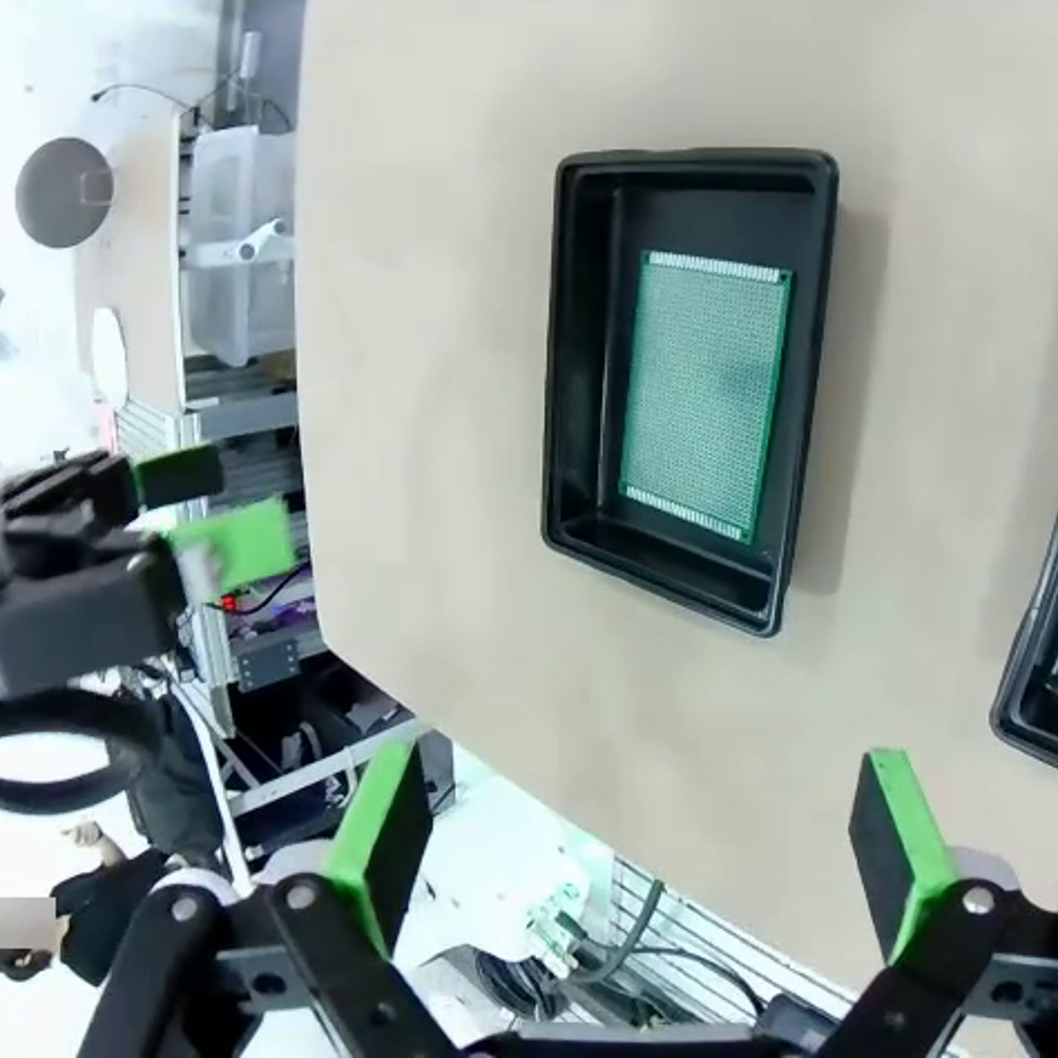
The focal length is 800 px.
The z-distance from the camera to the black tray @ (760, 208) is 0.306m.
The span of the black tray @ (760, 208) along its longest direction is 0.190m.
